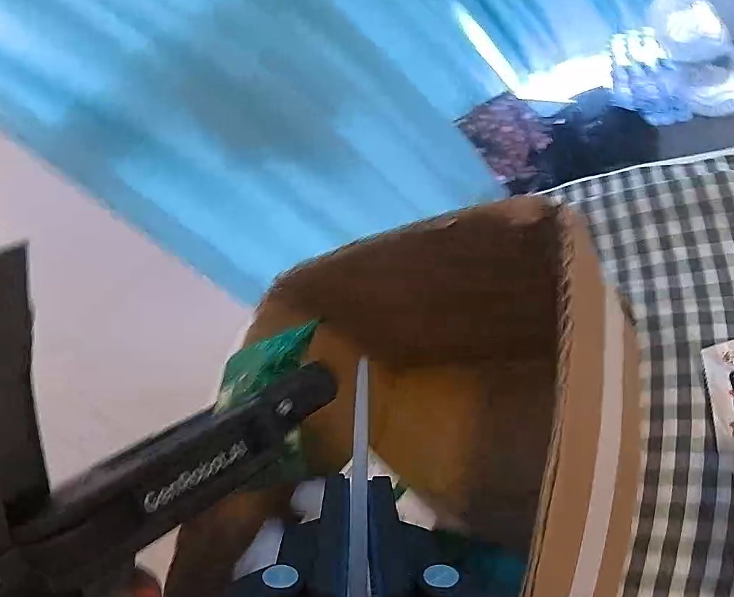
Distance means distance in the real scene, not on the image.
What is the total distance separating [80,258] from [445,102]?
1.269m

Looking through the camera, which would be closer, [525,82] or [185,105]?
[185,105]

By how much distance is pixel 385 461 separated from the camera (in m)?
0.334

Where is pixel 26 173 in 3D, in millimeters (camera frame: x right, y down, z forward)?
(-449, -191, 460)

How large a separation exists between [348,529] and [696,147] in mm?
1381

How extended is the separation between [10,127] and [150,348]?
440 mm

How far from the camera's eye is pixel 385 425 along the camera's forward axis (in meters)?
0.353

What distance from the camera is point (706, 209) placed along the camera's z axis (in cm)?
22.9

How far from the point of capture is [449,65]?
144.0cm

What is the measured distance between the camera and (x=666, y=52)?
939 millimetres

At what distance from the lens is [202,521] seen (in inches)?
9.61

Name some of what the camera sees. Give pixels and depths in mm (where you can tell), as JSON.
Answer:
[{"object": "checked cloth", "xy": [717, 234], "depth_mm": 223}, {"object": "thin flat grey strip", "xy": [363, 408]}, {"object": "box", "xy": [579, 350], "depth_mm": 146}, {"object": "packet", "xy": [267, 357]}]

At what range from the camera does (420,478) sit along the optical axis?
0.303 m

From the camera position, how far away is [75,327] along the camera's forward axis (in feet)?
1.598

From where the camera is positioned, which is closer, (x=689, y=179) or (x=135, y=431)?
(x=689, y=179)

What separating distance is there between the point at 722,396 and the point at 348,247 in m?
0.229

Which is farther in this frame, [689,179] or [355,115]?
[355,115]

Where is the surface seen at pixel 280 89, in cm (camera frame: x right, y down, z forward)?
(-16.8, -42.9, 82.9)
